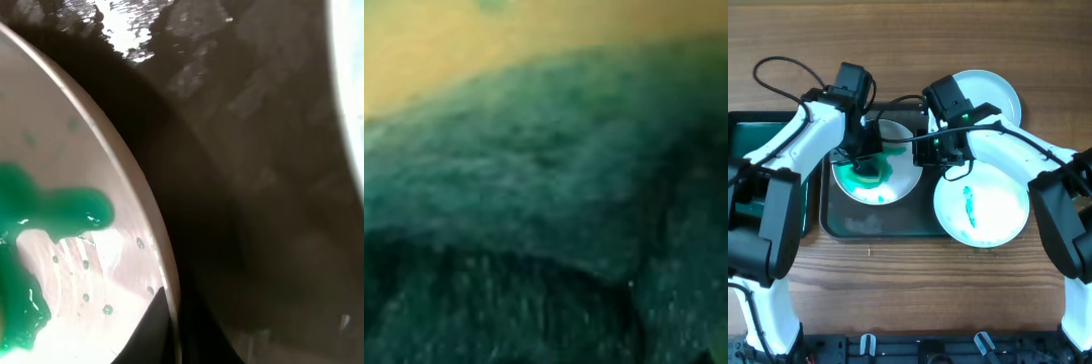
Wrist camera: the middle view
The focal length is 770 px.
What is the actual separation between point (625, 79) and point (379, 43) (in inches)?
1.04

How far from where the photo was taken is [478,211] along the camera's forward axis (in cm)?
8.5

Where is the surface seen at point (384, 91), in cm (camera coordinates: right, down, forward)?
(-1.7, -1.0, 8.3)

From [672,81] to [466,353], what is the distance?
0.038 metres

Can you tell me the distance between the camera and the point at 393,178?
0.280ft

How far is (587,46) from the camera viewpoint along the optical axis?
82mm

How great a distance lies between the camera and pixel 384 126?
84mm

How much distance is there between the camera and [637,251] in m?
0.085

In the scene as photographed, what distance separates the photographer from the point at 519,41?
0.081 metres

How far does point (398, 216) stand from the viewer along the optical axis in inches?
3.42

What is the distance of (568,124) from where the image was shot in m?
0.083

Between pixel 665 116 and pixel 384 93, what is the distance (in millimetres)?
30

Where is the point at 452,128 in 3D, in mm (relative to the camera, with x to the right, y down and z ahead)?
(-10, -6, 83)

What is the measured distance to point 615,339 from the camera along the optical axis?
8.2cm

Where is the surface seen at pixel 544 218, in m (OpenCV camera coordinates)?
(0.000, 0.004, 0.085)
